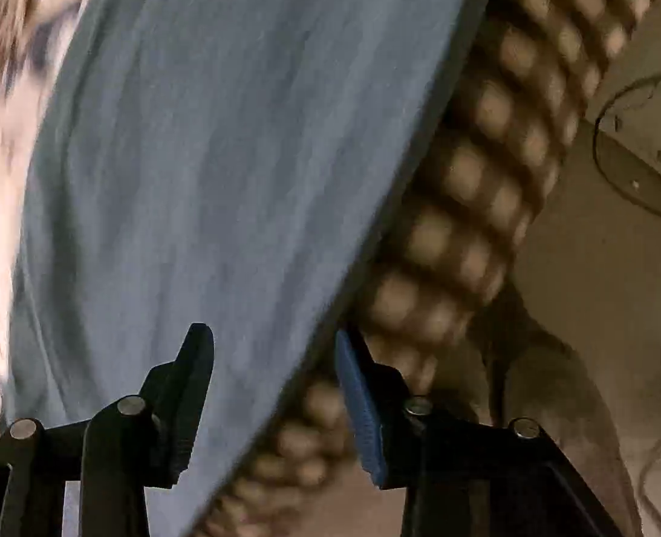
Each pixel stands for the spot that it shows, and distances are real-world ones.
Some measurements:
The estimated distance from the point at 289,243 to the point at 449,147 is 63 mm.
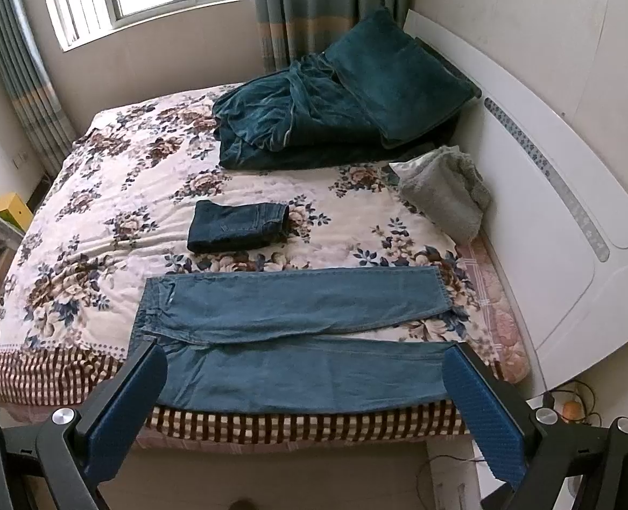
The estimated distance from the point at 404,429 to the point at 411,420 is 28 mm.
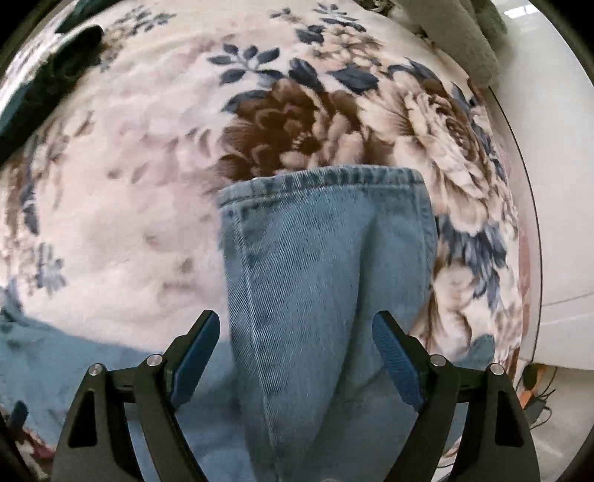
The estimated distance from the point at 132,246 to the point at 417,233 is 208 mm.
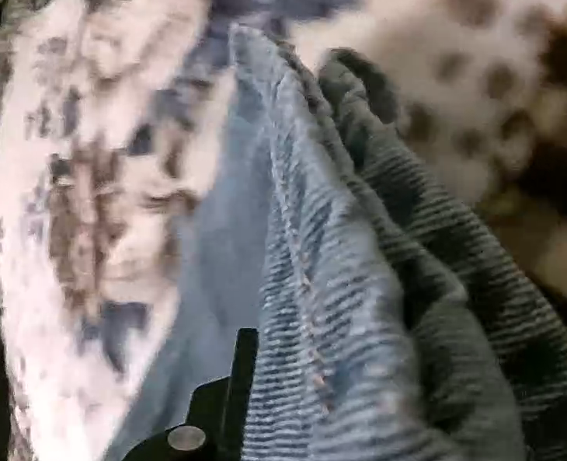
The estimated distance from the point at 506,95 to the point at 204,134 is 144 mm.
